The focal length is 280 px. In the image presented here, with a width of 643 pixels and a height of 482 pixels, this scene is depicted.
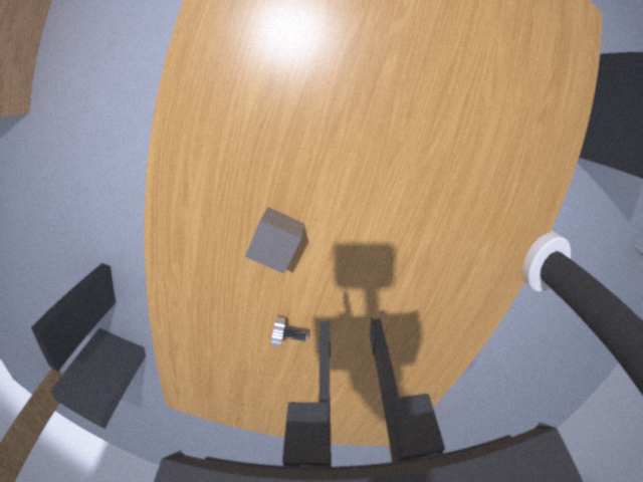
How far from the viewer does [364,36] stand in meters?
0.224

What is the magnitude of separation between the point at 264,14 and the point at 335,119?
137mm

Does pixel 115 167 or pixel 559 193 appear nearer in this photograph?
pixel 559 193

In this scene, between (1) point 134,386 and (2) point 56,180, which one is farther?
(1) point 134,386

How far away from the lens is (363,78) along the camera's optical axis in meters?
0.243

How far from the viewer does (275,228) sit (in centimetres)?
26.1

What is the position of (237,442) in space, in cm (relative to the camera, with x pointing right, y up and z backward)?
(-78.3, -188.0, -206.5)

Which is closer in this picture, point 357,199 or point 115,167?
point 357,199

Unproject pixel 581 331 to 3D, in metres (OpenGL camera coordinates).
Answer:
(2.233, -0.782, -1.581)

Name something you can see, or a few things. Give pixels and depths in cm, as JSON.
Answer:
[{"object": "bolt", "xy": [288, 333], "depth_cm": 33.8}, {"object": "cube", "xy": [275, 240], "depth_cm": 26.6}]

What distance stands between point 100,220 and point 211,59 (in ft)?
4.727

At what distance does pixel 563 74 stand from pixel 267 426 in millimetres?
775

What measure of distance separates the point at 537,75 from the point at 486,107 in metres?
0.096

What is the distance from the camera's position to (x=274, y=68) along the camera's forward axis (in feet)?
0.781

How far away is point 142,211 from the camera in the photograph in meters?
1.170

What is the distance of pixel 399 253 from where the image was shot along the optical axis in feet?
1.049

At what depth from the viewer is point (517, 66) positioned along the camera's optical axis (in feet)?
0.735

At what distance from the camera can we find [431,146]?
0.883 feet
